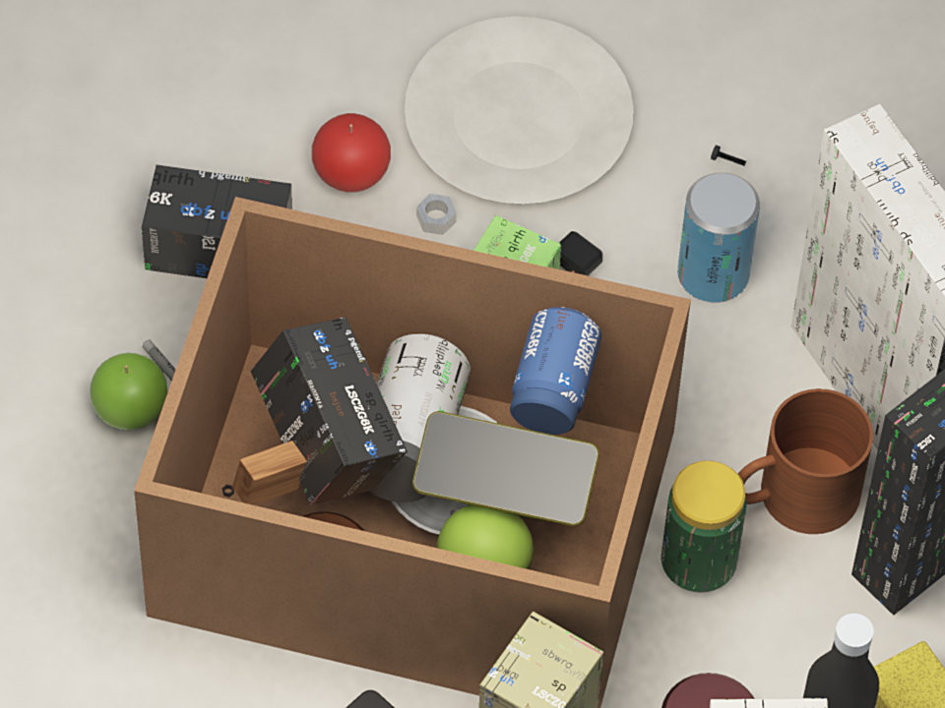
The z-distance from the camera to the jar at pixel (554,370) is 11.1 feet.
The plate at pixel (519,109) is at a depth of 12.4 feet.
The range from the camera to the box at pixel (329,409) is 11.0 feet.
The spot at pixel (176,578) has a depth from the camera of 11.2 feet.
